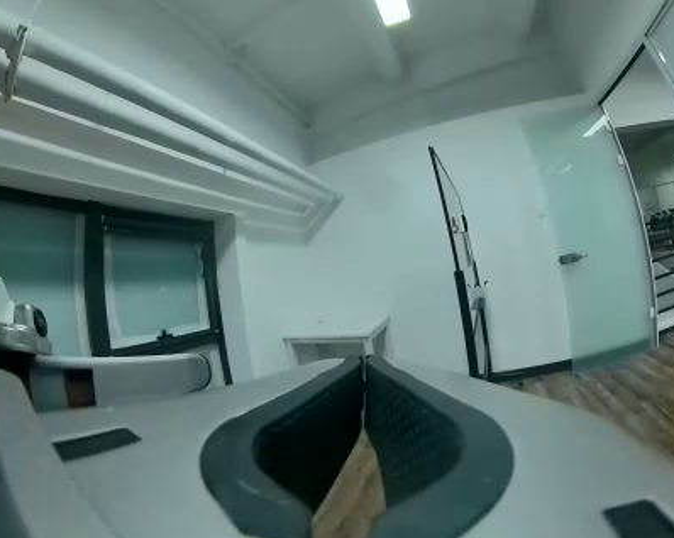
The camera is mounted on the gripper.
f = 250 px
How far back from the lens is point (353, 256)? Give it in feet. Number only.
8.6
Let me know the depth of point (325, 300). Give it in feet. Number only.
9.2
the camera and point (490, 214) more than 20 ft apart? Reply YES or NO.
NO
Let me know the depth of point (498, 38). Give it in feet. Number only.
5.9
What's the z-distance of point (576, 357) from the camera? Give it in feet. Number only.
5.4
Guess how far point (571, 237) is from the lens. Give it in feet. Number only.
5.4
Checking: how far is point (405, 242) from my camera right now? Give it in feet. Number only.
7.7
